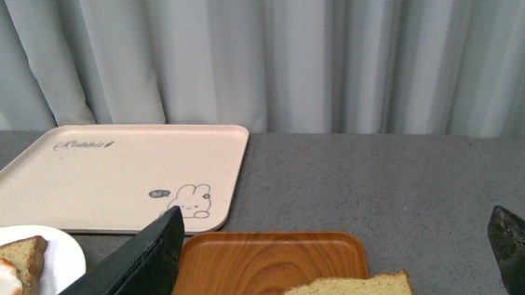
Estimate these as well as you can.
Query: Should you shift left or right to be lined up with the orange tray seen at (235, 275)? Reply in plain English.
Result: Left, I think.
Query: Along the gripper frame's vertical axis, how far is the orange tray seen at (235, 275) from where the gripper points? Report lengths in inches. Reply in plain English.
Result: It's 11.0 in down in the gripper's frame.
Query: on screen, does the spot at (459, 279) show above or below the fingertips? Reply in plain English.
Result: The spot at (459, 279) appears below the fingertips in the picture.
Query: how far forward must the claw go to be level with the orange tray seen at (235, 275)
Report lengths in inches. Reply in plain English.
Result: Something like 8.0 in.
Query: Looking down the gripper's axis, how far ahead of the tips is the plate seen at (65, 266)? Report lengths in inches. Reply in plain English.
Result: 7.6 in forward.
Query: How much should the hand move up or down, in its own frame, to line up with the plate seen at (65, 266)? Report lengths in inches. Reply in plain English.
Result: Around 10.0 in down, I think.
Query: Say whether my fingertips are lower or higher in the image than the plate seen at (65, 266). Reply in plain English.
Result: The fingertips are higher in the image.
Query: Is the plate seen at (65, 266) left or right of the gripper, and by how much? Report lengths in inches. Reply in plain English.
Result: It's 10.2 in left.
